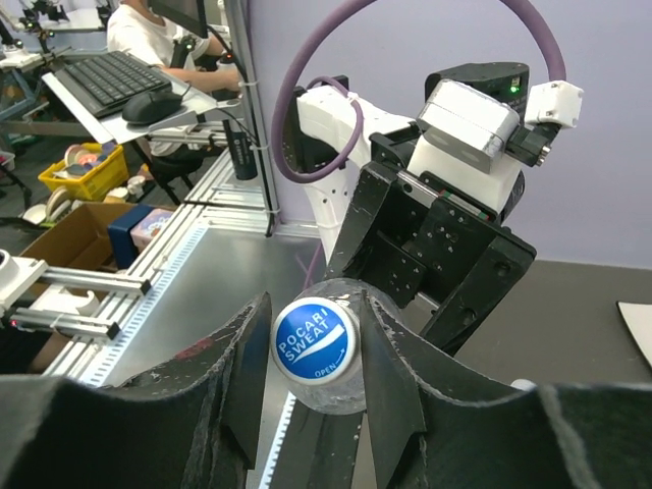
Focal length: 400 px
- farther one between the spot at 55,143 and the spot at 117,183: spot at 55,143
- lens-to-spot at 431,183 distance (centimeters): 23.5
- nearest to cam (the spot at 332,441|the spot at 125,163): spot at 332,441
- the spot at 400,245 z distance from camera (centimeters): 26.5
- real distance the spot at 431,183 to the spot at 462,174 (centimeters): 1.9
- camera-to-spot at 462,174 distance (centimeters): 22.2
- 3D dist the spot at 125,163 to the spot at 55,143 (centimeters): 111.9
